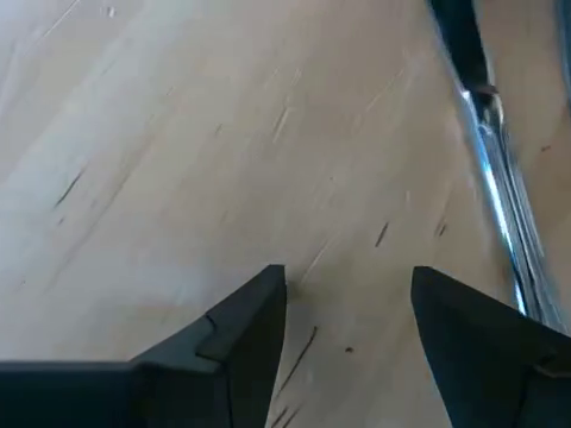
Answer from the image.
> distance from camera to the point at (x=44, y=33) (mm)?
131 mm
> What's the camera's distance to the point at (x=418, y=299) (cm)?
10.0 cm
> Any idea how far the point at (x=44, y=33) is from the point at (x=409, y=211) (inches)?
5.2 in
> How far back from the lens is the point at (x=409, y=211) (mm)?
121 mm
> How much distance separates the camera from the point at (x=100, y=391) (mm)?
36 mm
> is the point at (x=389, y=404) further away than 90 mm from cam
yes
